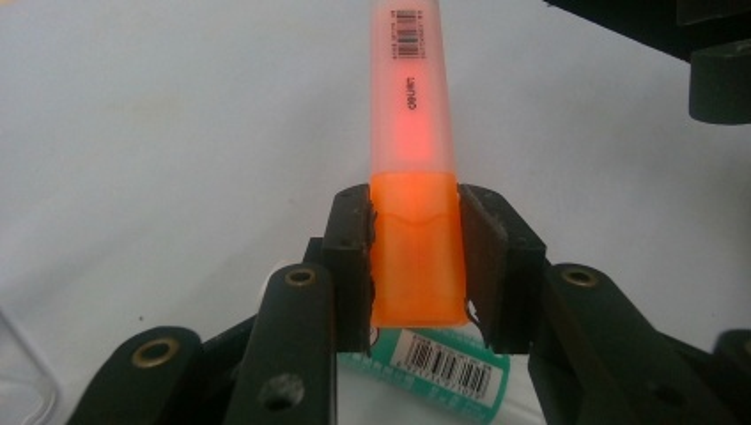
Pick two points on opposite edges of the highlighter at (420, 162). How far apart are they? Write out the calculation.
Real size ≈ 2.0 cm
Edges: (373, 164), (453, 162)
Size in pixels = √((453 - 373)² + (164 - 162)²) = 80 px
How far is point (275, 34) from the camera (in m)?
0.236
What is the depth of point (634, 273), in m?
0.165
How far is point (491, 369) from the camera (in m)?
0.116
